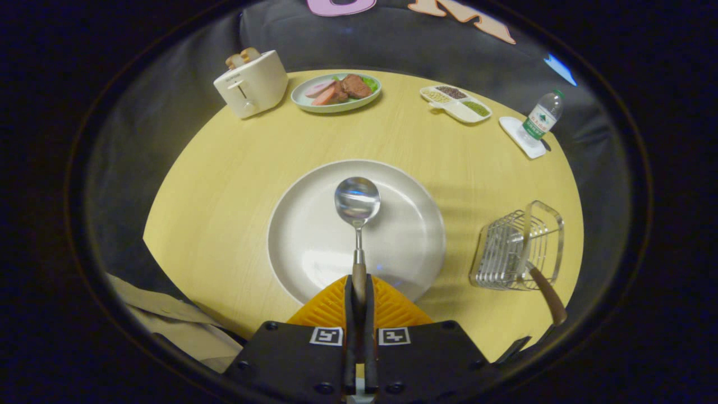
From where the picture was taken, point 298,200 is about 23.7 centimeters away.
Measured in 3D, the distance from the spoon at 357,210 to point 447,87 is 49.6 centimeters.
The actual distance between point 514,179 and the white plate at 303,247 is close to 39.1 centimeters.
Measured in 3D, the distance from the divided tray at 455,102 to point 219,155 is 58.2 centimeters.
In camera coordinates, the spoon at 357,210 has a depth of 18.6 centimeters.
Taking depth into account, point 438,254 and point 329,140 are 27.4 centimeters apart.
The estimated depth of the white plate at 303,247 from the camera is 22.7 centimeters.
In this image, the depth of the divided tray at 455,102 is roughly 33.0 centimeters.
